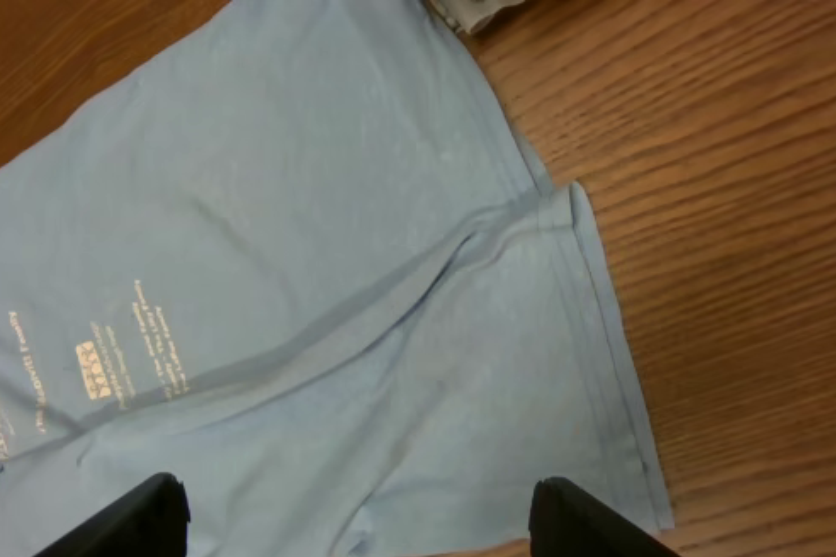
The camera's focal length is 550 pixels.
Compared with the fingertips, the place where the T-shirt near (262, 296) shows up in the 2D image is higher.
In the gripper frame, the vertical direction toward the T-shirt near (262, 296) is down.
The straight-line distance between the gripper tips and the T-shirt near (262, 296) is 0.256 m.
